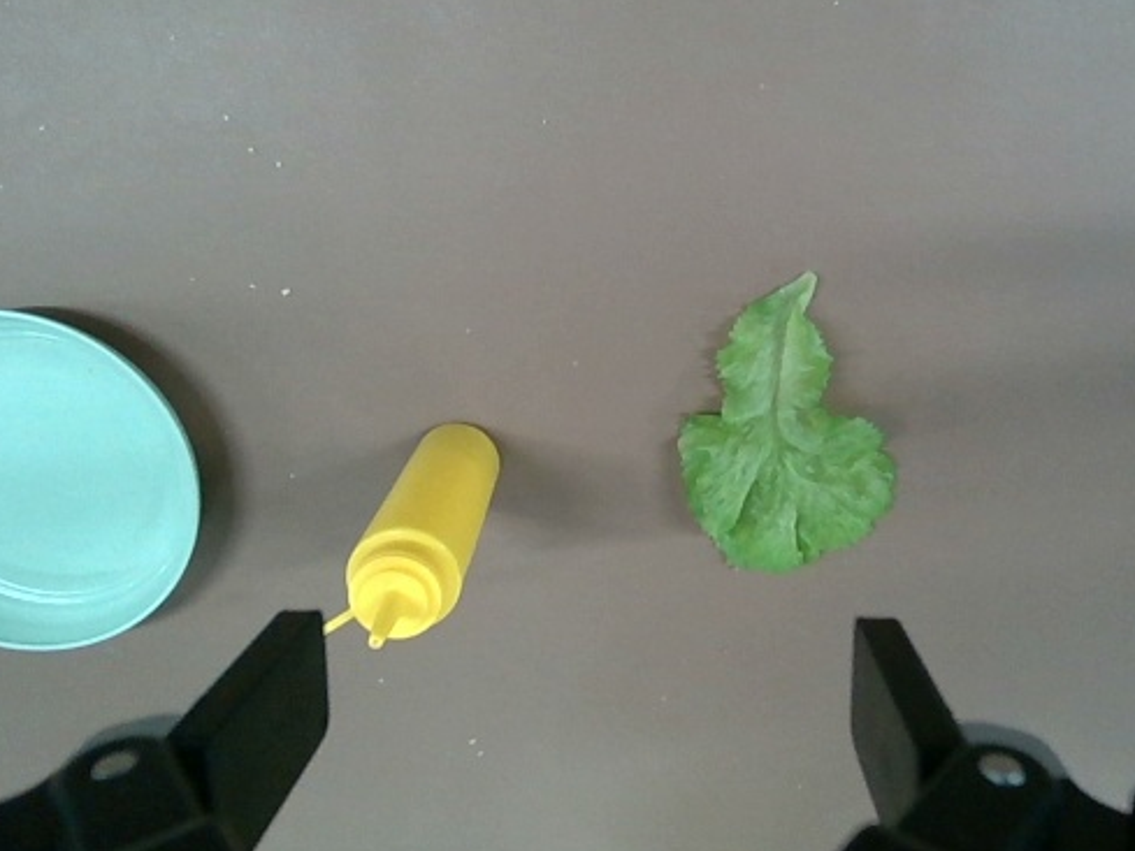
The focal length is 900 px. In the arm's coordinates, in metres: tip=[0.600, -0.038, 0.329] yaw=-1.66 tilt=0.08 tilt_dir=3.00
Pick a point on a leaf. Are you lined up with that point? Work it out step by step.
Leaf: at (788, 481)
Spot straight below the gripper: (633, 304)
Error right in the picture ≈ 0.085 m
Error up in the picture ≈ -0.099 m
Picture right, in the arm's axes = (cos(yaw), sin(yaw)) = (cos(-1.66), sin(-1.66)) = (-0.089, -0.996)
Picture up, in the arm's axes = (-sin(yaw), cos(yaw)) = (0.996, -0.089)
Move = error right × picture right + error up × picture up = 0.085 × (-0.089, -0.996) + (-0.099) × (0.996, -0.089) = (-0.106, -0.076) m
New position = tip + move = (0.600, -0.038) + (-0.106, -0.076) = (0.494, -0.114) m
Length of the move = √((-0.106)² + (-0.076)²) = 0.130 m
Lined up (within 0.02 m)? 0.130 ≥ 0.02, so no
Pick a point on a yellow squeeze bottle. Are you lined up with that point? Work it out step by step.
Yellow squeeze bottle: at (411, 555)
Spot straight below the gripper: (633, 304)
Error right in the picture ≈ -0.088 m
Error up in the picture ≈ -0.076 m
Picture right, in the arm's axes = (cos(yaw), sin(yaw)) = (cos(-1.66), sin(-1.66)) = (-0.089, -0.996)
Picture up, in the arm's axes = (-sin(yaw), cos(yaw)) = (0.996, -0.089)
Move = error right × picture right + error up × picture up = -0.088 × (-0.089, -0.996) + (-0.076) × (0.996, -0.089) = (-0.068, 0.094) m
New position = tip + move = (0.600, -0.038) + (-0.068, 0.094) = (0.532, 0.056) m
Length of the move = √((-0.068)² + 0.094²) = 0.116 m
Lined up (within 0.02 m)? 0.116 ≥ 0.02, so no
